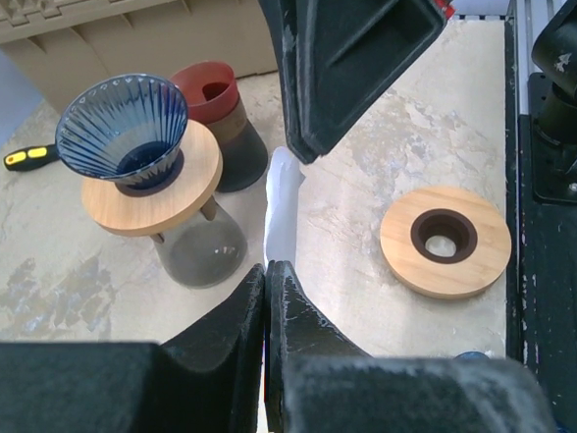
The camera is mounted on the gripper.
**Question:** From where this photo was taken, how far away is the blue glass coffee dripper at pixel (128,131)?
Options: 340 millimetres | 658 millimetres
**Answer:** 340 millimetres

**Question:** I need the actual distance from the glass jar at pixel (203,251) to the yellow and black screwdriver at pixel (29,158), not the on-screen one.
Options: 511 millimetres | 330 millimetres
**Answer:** 330 millimetres

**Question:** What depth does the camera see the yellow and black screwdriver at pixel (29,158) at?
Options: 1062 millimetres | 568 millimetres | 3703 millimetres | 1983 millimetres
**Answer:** 568 millimetres

